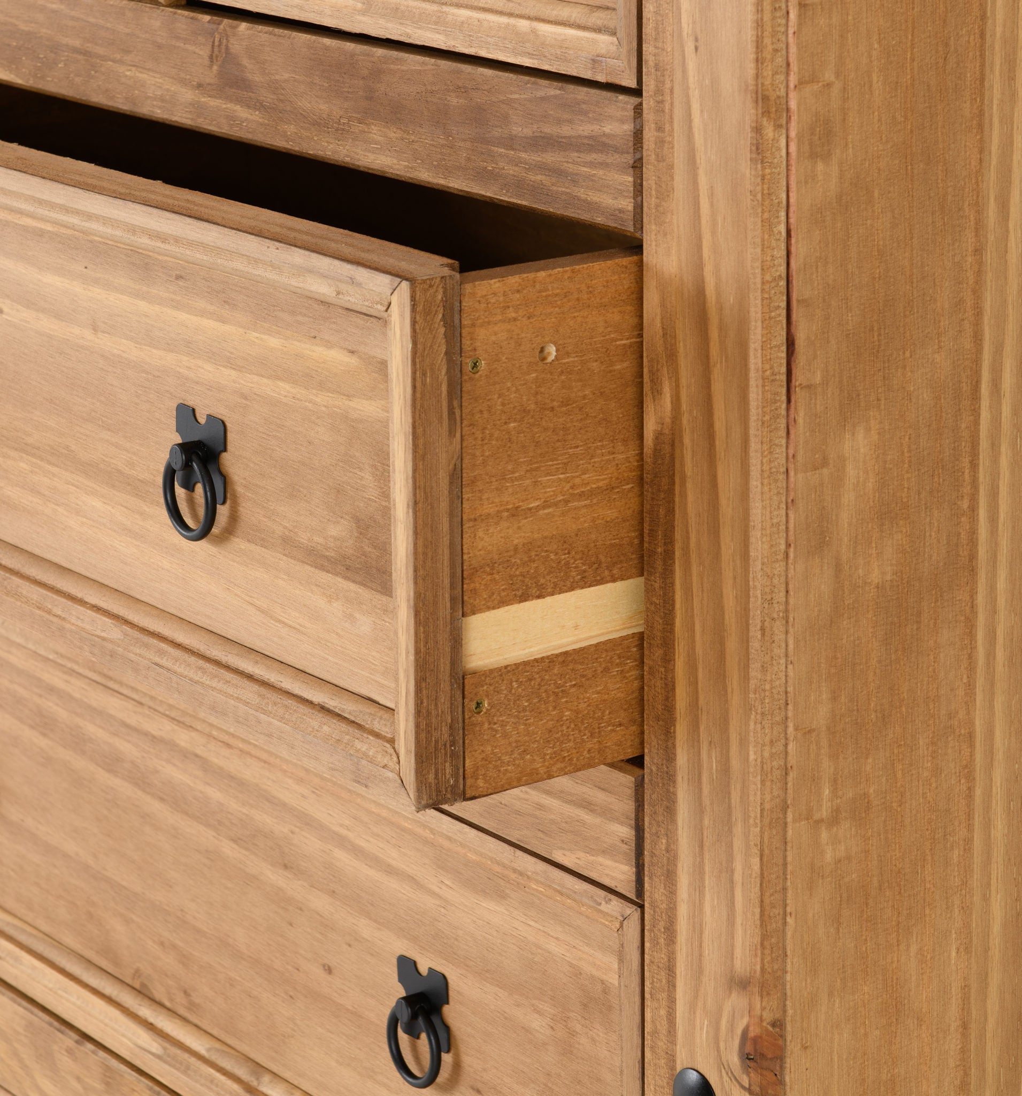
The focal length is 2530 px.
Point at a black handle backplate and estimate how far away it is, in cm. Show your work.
Location: (213, 448)
Edges: (194, 408), (218, 505)
Span in the image = sqrt((218 - 194)**2 + (505 - 408)**2) = 100 px
Physical span ~ 4.0 cm
Depth = focal length * physical span / span in the image = 2530 * 4.0 / 100 = 101.2 cm
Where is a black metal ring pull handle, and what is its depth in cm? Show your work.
Location: (195, 469)
Edges: (192, 539), (194, 409)
Span in the image = sqrt((194 - 192)**2 + (539 - 409)**2) = 130 px
Physical span ~ 5.2 cm
Depth = focal length * physical span / span in the image = 2530 * 5.2 / 130 = 101.2 cm
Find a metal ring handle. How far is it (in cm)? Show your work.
Location: (206, 496)
Edges: (182, 446), (195, 539)
Span in the image = sqrt((195 - 182)**2 + (539 - 446)**2) = 94 px
Physical span ~ 3.7 cm
Depth = focal length * physical span / span in the image = 2530 * 3.7 / 94 = 99.6 cm
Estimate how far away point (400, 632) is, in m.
0.920
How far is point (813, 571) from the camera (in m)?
0.945
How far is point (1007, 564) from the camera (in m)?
1.019
